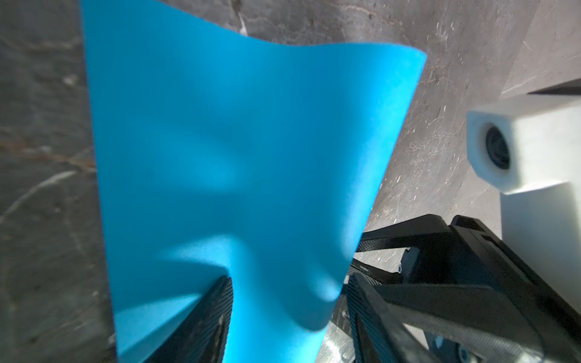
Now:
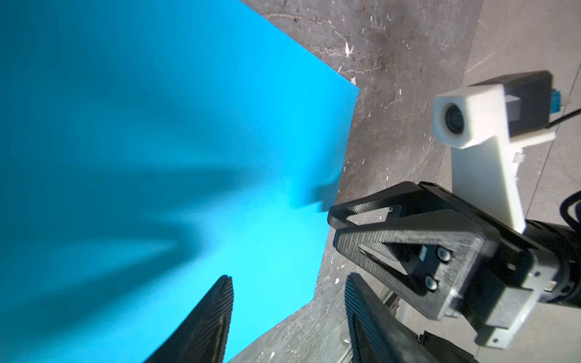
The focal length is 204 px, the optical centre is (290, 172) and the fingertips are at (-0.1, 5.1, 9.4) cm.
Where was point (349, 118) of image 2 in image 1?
[396, 132]
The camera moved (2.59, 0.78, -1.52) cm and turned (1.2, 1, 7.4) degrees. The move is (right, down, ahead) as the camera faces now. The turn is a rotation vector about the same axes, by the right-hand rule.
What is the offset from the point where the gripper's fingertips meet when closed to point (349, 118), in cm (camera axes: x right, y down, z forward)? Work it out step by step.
In image 1: (396, 132)
Lens distortion: small
With the camera's turn undone = (396, 132) rotated by (-1.2, -1, -7.4) degrees = (385, 124)
Shift in x = 385 - 349 = 36 px
Pixels from centre = 385 - 290 = 95 px
Depth = (focal length · move right - pixels from centre · move ahead) / shift = (204 · 2.59 - 95 · (-1.52)) / 36 = (528.36 - (-144.4)) / 36 = 672.76 / 36 = 18.7 cm
Right of the camera ≈ 5.5 cm
Down from the camera ≈ -4.7 cm
Offset = (right, down, depth) - fingertips = (5.5, -4.7, 18.7) - (-0.1, 5.1, 9.4) = (5.6, -9.8, 9.3) cm
Between the fingers? no
